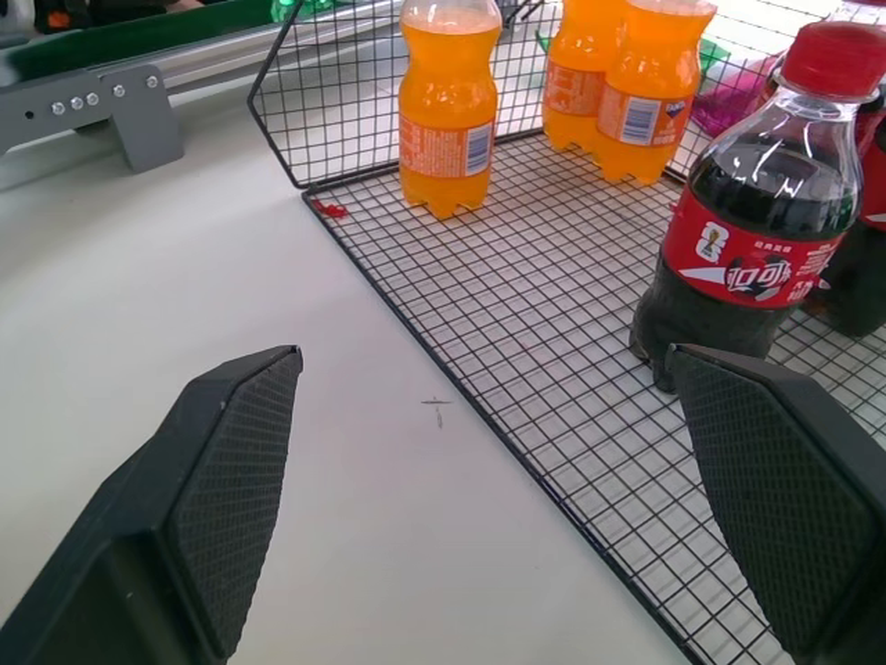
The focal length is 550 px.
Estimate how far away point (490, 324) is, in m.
0.30
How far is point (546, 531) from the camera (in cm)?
22.0
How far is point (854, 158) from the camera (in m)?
0.20
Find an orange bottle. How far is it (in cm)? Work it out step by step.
Location: (654, 79)
Edge pixels: (607, 78), (692, 98)
Apparent span = sqrt((692 - 607)^2 + (98 - 78)^2) = 87 px
Real span ≈ 5.9 cm
Distance = focal length * real span / apparent span = 550 * 5.9 / 87 = 37.3 cm
